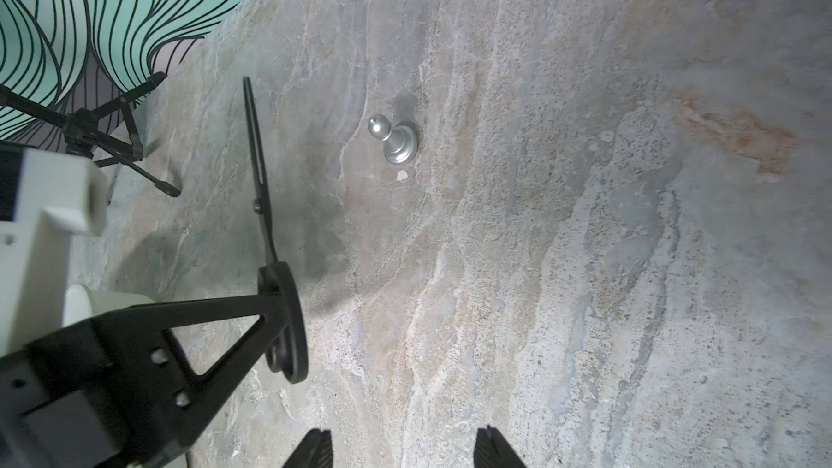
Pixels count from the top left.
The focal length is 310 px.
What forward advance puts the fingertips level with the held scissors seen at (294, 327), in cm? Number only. 9.0
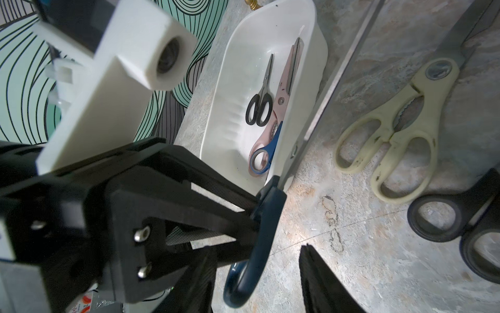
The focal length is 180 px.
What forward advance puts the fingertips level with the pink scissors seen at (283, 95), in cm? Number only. 19.6
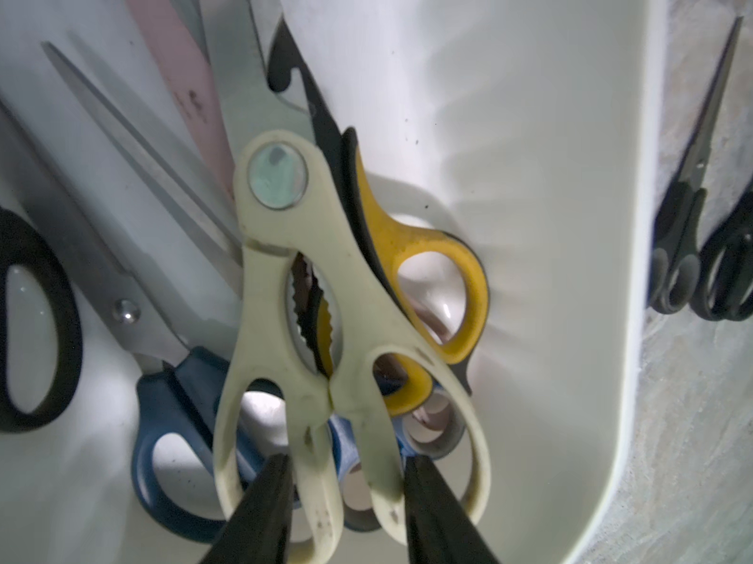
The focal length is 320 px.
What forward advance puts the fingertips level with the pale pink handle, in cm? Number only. 4.1
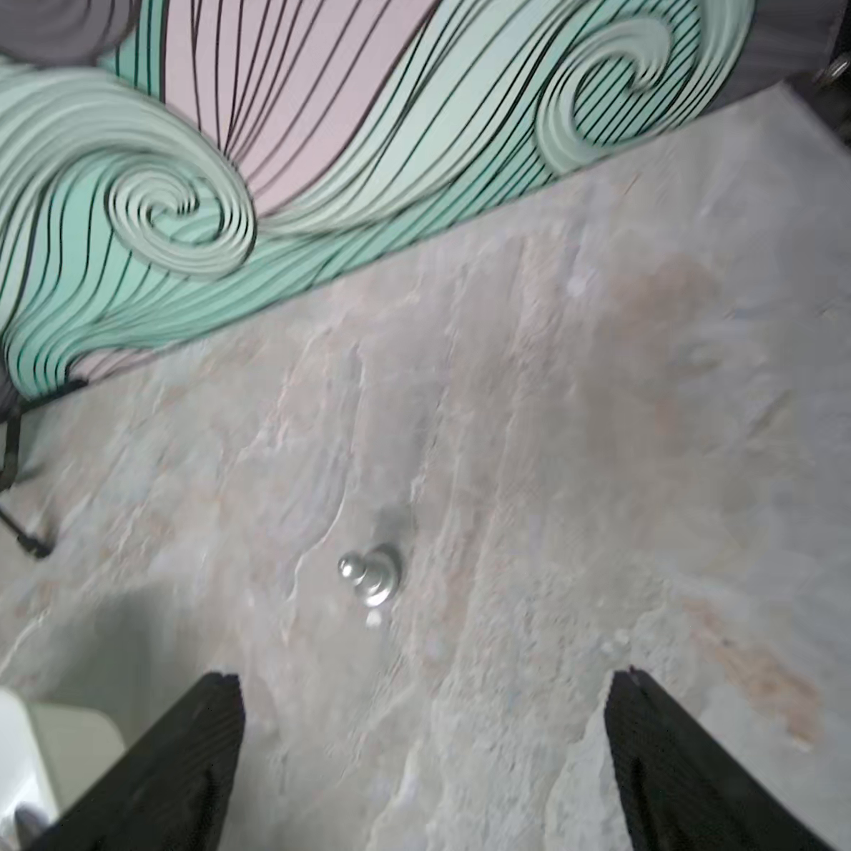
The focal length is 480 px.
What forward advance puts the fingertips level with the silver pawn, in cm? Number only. 12.9
